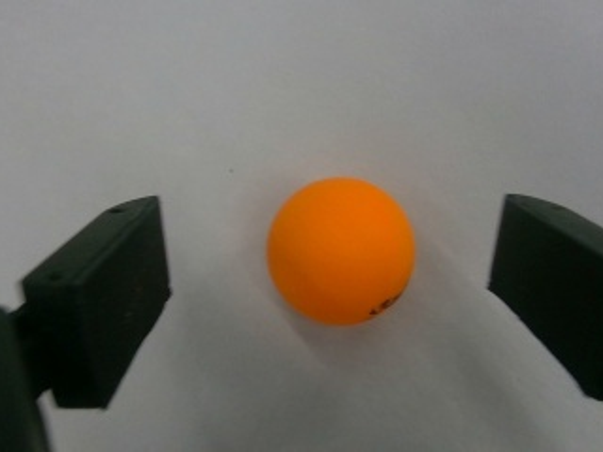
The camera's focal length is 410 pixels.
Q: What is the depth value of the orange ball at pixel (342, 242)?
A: about 10cm
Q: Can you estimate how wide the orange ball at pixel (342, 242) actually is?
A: about 4cm
